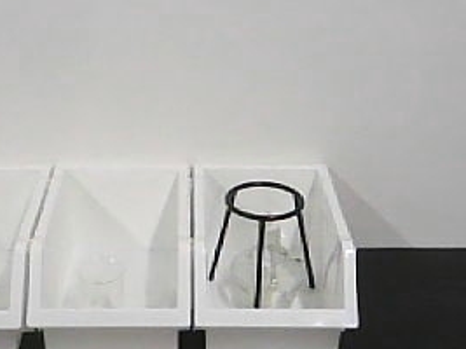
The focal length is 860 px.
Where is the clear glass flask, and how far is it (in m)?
(283, 288), 0.910 m
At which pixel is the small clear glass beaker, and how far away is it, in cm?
(102, 273), 97.2 cm
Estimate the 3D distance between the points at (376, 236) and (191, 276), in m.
0.30
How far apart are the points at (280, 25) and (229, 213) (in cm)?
22.3
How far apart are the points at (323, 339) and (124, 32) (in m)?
0.38
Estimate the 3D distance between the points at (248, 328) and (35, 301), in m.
0.20
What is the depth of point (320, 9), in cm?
91.7
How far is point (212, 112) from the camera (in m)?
0.97
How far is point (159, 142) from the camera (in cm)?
98.1
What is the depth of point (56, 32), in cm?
92.3
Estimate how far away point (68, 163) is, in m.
0.98
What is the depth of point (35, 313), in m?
0.81
